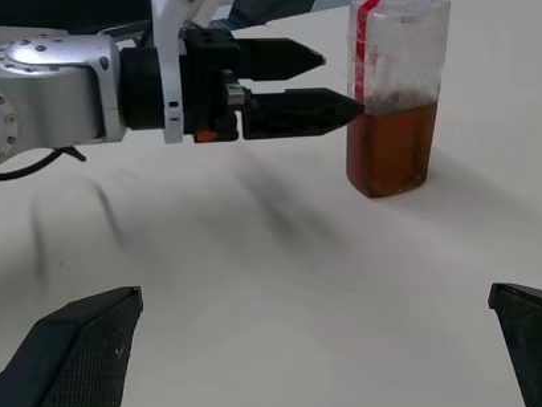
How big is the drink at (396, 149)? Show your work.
Real size ≈ 5.8 cm
Edge pixels: (349, 149), (430, 149)
Apparent size = 430 − 349 = 81 px
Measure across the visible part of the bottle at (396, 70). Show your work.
Real size ≈ 6.0 cm
Edge pixels: (350, 67), (440, 74)
Apparent size = √((440 − 350)² + (74 − 67)²) = 90 px
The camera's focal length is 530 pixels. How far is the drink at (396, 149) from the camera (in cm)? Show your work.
Distance from the camera = focal length × real size / apparent size = 530 × 5.8 / 81 = 38.0 cm
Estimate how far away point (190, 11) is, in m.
0.285
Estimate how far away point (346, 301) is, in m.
0.316
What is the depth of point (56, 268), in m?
0.360
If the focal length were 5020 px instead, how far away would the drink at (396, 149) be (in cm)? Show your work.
Distance from the camera = focal length × real size / apparent size = 5020 × 5.8 / 81 = 359.5 cm
